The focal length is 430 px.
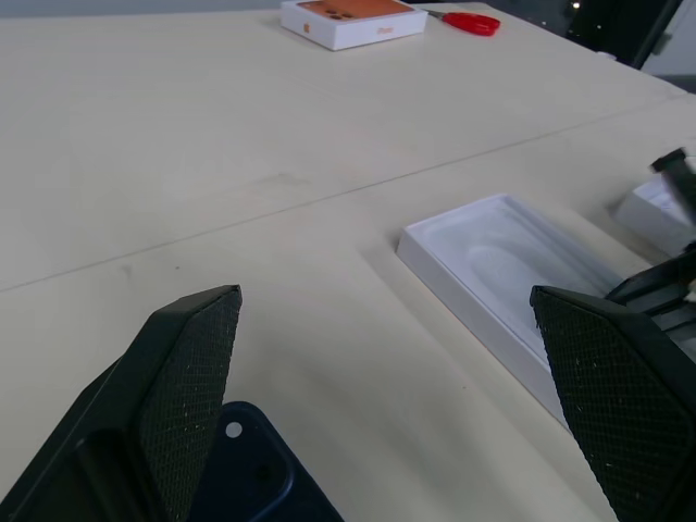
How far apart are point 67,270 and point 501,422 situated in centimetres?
22.2

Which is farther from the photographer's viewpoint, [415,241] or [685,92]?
[685,92]

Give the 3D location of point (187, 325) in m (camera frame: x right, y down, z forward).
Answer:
(-0.027, 0.010, 0.072)

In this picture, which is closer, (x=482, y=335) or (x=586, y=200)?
(x=482, y=335)

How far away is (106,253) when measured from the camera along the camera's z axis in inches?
8.91

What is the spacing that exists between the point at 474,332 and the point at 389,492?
0.093m

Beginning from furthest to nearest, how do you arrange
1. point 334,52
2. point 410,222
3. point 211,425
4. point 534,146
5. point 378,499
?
point 334,52, point 534,146, point 410,222, point 378,499, point 211,425

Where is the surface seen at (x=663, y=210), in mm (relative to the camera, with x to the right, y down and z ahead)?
(218, -38, 292)

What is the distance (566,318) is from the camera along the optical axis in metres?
0.086

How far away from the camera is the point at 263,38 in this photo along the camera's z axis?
1.612 feet

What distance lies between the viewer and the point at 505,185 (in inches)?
13.08

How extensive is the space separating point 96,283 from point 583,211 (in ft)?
1.072

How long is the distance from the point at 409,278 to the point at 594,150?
0.276 meters

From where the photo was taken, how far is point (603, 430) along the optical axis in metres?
0.074

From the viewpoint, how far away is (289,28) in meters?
0.505

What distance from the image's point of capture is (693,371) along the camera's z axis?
62mm

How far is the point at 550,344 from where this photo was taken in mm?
93

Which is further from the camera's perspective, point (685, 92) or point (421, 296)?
point (685, 92)

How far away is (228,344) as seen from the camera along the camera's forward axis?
0.096m

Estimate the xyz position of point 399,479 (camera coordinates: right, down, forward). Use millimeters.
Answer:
(19, 83, 163)

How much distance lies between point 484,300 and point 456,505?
0.327 ft

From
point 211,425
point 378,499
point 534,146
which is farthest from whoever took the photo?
point 534,146
